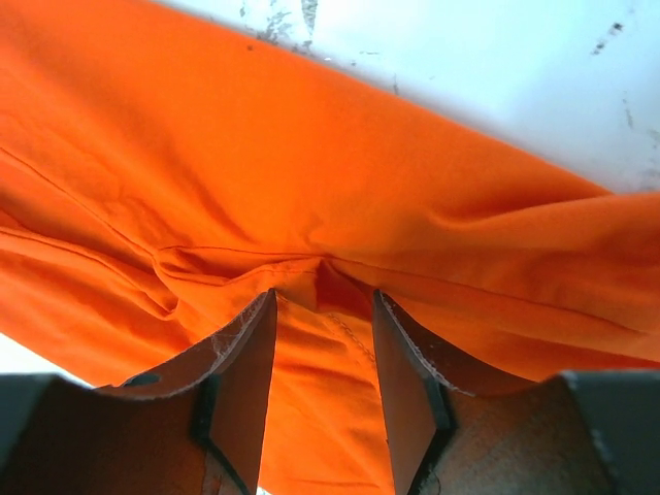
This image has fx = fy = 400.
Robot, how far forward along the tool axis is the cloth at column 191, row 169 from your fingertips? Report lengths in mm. 47
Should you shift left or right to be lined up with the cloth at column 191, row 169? left
